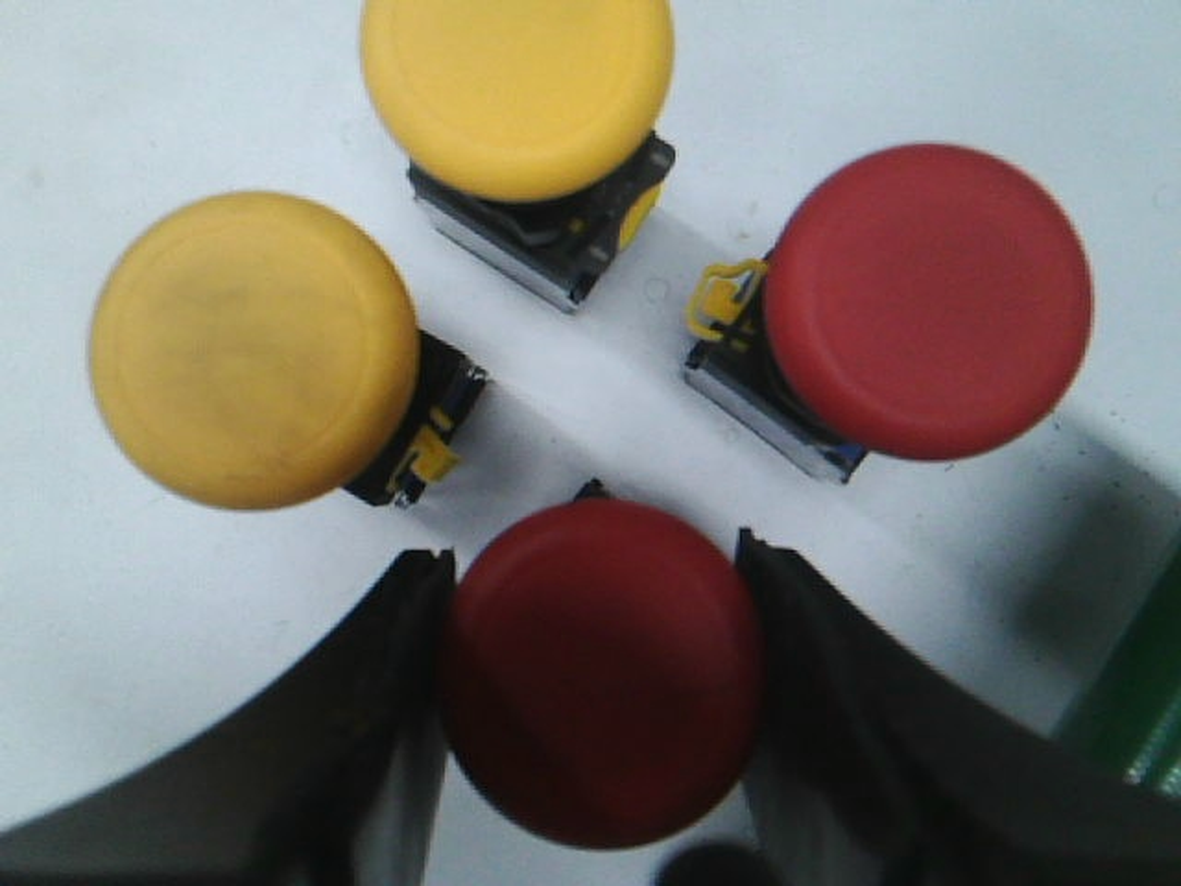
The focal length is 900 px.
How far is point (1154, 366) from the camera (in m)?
0.182
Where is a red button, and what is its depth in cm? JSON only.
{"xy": [929, 281], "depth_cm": 10.7}
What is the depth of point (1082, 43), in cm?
18.9
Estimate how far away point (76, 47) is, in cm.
18.7
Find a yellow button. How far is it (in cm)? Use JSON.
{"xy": [255, 331], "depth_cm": 10.6}
